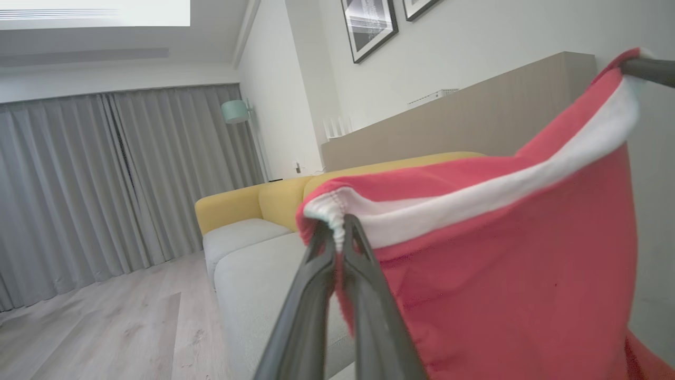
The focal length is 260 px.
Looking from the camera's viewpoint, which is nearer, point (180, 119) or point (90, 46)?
point (90, 46)

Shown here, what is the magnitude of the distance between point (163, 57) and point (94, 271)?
251.6 cm

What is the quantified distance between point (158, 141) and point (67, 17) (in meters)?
1.342

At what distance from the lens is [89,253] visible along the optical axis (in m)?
2.702

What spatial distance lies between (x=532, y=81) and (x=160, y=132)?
357.3cm

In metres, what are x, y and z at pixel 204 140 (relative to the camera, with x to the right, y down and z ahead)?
(-1.701, -0.793, 3.264)

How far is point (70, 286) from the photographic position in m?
2.610

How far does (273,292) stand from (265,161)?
267.0cm

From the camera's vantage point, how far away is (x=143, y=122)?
2.945 metres

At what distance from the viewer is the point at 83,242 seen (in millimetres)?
2676

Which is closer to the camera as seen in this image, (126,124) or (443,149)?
(443,149)

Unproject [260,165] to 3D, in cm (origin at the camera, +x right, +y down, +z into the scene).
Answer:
(-107.0, -51.2, 358.5)

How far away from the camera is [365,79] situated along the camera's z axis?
172.6cm

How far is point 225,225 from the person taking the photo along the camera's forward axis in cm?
259.0

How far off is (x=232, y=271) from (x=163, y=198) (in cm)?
253.4

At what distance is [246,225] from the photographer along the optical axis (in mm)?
2211

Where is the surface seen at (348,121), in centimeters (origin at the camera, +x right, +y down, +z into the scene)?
(8.2, -62.5, 200.1)

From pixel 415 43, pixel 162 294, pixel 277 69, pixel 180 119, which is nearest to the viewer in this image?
pixel 415 43

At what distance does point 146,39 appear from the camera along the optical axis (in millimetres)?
2503

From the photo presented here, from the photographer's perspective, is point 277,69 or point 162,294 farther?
point 277,69

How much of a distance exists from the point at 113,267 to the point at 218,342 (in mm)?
2508

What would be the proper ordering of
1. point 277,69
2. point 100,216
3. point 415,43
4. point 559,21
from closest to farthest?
point 559,21
point 415,43
point 277,69
point 100,216

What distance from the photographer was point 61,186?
2578 mm
